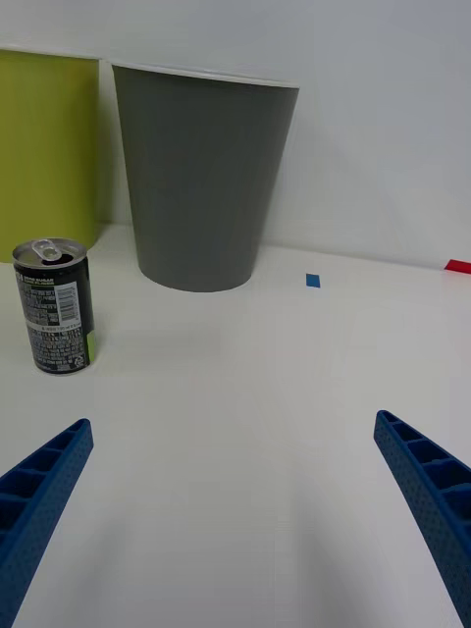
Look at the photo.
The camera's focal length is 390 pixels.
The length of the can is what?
11.0 cm

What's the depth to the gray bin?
38.5 cm

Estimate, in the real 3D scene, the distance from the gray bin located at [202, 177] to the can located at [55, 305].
19.4 cm

